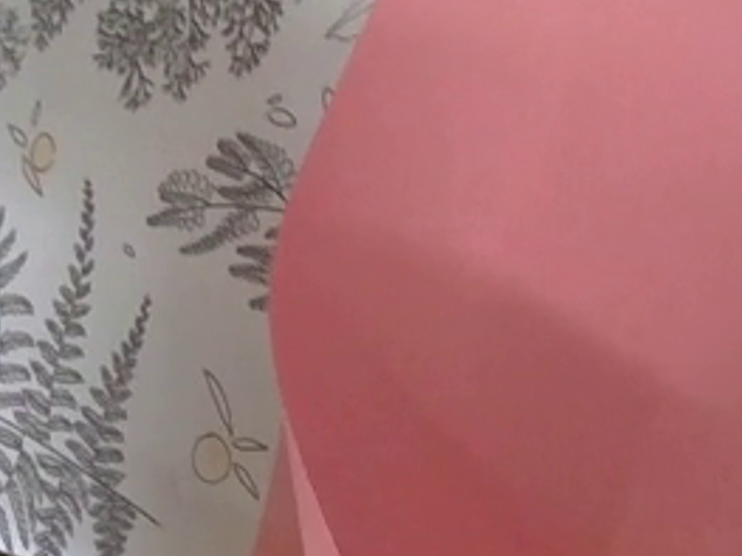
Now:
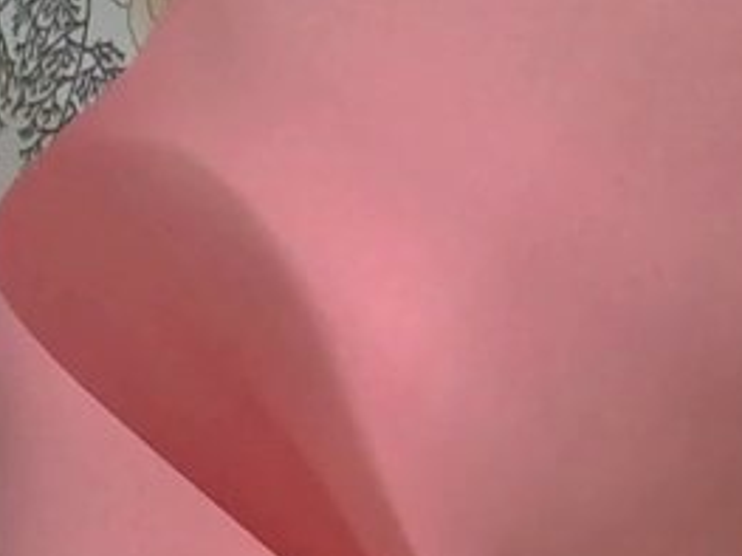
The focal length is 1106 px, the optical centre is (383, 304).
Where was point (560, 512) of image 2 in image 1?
[741, 50]
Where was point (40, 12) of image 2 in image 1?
out of view
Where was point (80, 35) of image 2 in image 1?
out of view
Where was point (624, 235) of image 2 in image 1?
out of view
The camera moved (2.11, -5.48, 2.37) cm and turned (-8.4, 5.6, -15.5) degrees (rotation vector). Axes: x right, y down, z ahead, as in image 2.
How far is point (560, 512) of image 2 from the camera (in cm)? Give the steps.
In image 1: (741, 50)
Lens distortion: small
Without the rotation = (741, 50) rotated by (8.4, -5.6, 15.5) degrees = (714, -22)
Parallax in y = -22 - 512 = -534 px
Pixels from centre = -22 - 304 = -326 px
Depth = (focal length × move down - pixels from centre × move ahead) / parallax = (1106 × (-5.48) - (-326) × 2.37) / (-534) = (-6060.88 - (-772.62)) / (-534) = -5288.26 / (-534) = 9.9 cm
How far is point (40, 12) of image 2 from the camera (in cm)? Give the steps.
In image 1: out of view, so can't triangulate
Estimated depth ≈ 14.6 cm
